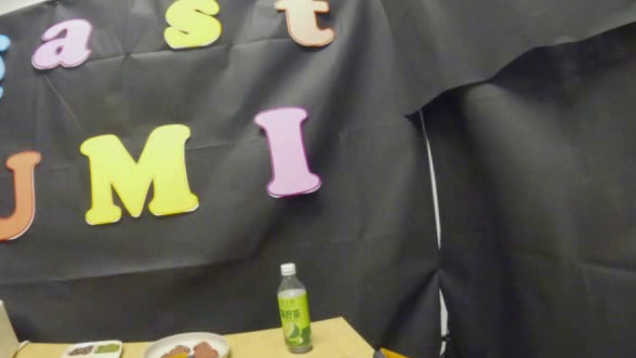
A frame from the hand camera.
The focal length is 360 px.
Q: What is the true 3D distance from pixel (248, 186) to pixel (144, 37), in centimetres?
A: approx. 68.3 cm
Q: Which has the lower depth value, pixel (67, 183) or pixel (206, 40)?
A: pixel (67, 183)
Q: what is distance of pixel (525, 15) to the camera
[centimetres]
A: approx. 55.6 cm
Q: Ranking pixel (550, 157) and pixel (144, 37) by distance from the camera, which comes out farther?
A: pixel (144, 37)
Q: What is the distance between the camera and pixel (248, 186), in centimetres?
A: approx. 100.2 cm
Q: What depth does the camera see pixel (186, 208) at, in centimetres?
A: approx. 95.6 cm
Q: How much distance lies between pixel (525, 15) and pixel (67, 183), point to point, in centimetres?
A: approx. 128.6 cm
